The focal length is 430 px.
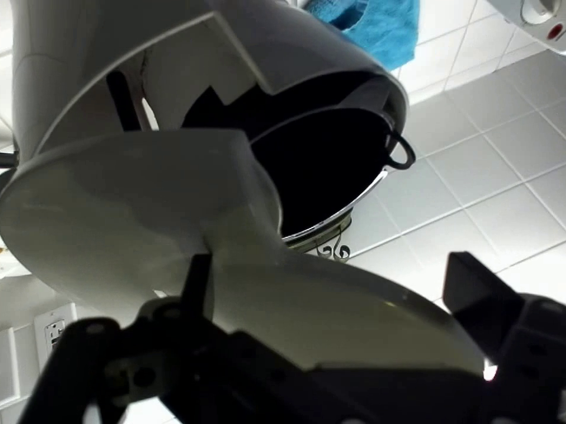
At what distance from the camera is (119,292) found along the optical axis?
186 mm

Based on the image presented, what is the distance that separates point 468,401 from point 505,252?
681 mm

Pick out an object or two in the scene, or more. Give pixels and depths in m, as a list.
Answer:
- lid (128, 194): 0.152 m
- dark strainer (328, 165): 0.294 m

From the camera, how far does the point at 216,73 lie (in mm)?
217

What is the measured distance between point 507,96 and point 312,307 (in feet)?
2.71

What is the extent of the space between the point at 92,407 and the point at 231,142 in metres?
0.09

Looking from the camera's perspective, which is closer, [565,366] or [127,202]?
[565,366]

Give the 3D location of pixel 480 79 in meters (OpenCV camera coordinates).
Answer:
(0.371, -0.251, 0.853)

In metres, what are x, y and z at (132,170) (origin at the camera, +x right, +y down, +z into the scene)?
(-0.053, -0.015, 0.148)

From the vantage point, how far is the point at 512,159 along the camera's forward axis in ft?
2.53

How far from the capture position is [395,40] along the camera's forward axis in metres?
0.65

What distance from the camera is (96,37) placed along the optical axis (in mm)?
172

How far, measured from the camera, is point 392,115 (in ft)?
0.80

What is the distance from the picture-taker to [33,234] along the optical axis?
17.2cm

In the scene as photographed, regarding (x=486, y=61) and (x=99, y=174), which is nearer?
(x=99, y=174)

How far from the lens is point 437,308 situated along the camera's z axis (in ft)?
0.51

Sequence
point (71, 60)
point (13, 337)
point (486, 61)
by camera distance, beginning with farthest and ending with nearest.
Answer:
point (486, 61), point (13, 337), point (71, 60)

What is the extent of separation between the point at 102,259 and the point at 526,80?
89.6 cm
